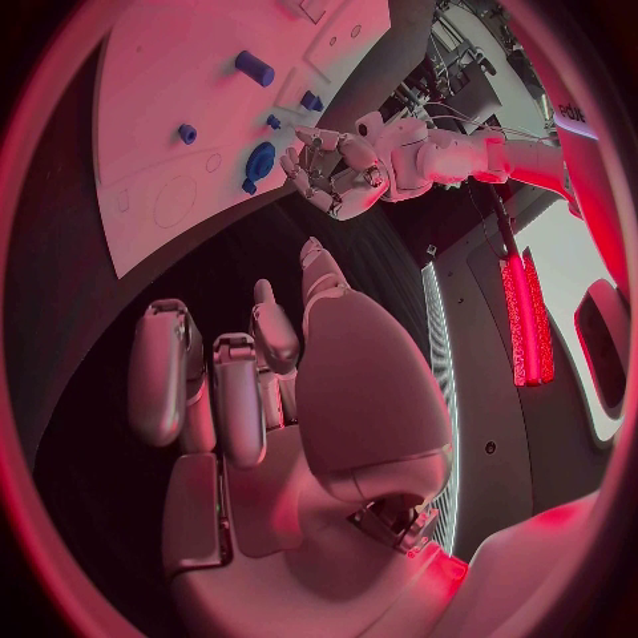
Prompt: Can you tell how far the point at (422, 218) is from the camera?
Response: Relative to the camera, the point at (422, 218) sits at a depth of 2.63 m.

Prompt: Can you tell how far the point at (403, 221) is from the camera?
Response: Relative to the camera, the point at (403, 221) sits at a depth of 2.72 m.

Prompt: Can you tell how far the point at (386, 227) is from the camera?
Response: Relative to the camera, the point at (386, 227) sits at a depth of 2.36 m.

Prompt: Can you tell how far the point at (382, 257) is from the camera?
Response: Relative to the camera, the point at (382, 257) sits at a depth of 1.81 m.

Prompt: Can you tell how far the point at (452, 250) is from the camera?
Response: Relative to the camera, the point at (452, 250) sits at a depth of 2.68 m.

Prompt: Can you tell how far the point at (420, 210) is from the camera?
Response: Relative to the camera, the point at (420, 210) sits at a depth of 2.57 m.

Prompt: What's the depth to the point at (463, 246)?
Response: The image puts the point at (463, 246) at a depth of 2.52 m.

